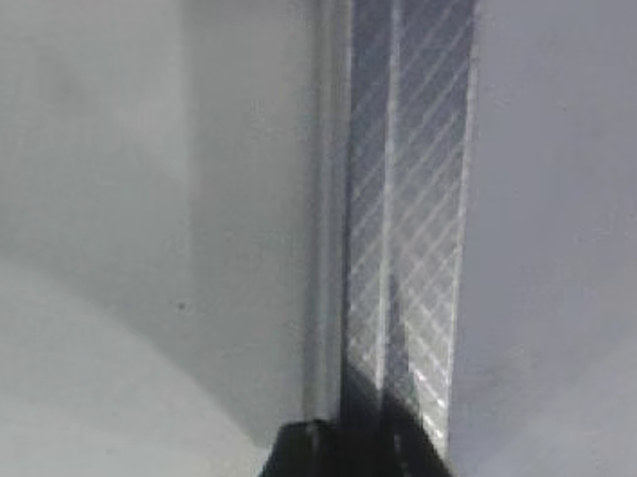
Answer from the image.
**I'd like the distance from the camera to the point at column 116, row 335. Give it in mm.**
Approximately 120 millimeters.

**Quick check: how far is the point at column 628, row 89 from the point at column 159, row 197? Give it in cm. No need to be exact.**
Approximately 6 centimeters.

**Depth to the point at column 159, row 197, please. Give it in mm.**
Approximately 115 millimeters.

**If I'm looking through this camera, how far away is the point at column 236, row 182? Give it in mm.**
Approximately 116 millimeters.

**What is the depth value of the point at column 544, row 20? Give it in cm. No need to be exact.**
Approximately 11 centimeters.

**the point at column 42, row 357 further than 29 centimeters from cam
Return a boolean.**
False

